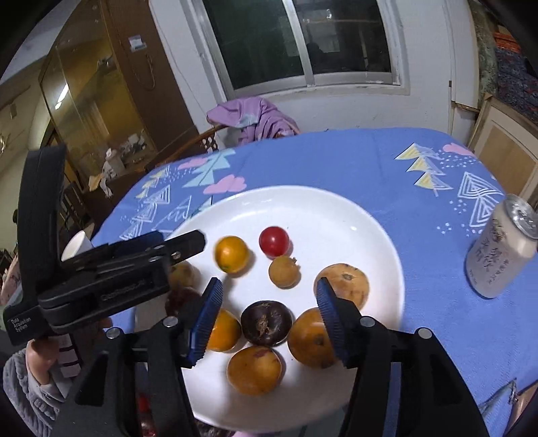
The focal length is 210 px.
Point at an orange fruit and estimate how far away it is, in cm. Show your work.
Position in the image: (232, 254)
Edge pixels: (220, 239), (243, 270)
Span in pixels = sqrt((243 - 220)^2 + (270 - 239)^2) = 39 px
Physical span: about 3.8 cm
Distance = focal length * physical span / span in pixels = 210 * 3.8 / 39 = 20.5 cm
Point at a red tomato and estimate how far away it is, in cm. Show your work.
Position in the image: (274, 240)
Edge pixels: (259, 246), (289, 237)
Span in pixels = sqrt((289 - 259)^2 + (246 - 237)^2) = 31 px
Physical span: about 3.1 cm
Distance = focal length * physical span / span in pixels = 210 * 3.1 / 31 = 21.0 cm
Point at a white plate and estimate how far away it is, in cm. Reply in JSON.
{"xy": [370, 222], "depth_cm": 18.1}
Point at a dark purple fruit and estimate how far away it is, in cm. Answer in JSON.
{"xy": [266, 323], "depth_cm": 14.6}
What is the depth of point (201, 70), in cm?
94.5
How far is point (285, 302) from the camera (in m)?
0.18
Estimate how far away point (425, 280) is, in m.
0.16
